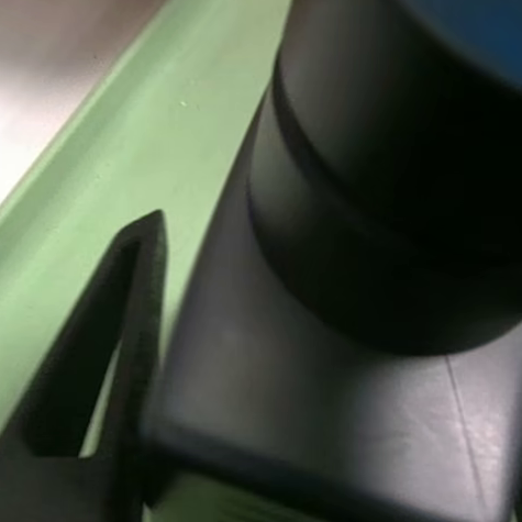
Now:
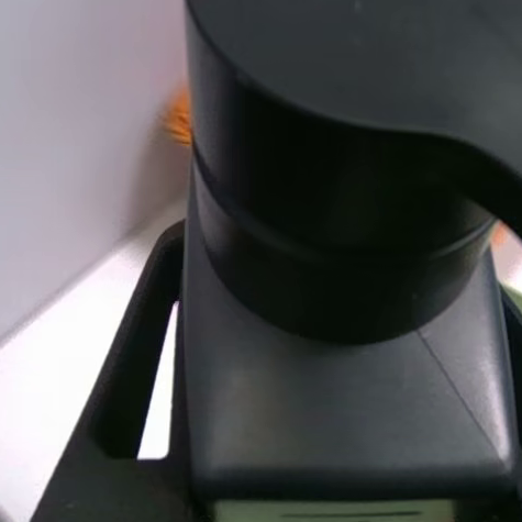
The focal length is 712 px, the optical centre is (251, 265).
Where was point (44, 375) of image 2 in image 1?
out of view
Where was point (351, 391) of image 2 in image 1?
moved
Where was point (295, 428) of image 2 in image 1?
moved
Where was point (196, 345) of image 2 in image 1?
on the gripper
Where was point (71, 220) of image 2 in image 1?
out of view
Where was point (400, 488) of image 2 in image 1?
on the gripper
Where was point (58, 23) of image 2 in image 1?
out of view
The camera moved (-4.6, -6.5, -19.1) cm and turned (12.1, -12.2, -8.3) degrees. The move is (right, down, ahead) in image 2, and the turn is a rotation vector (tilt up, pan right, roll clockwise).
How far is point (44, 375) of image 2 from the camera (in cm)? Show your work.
In image 1: out of view, so can't triangulate
Depth ~ 40.3 cm
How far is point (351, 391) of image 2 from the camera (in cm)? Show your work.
In image 1: it moved, so can't triangulate
Depth ~ 10.3 cm
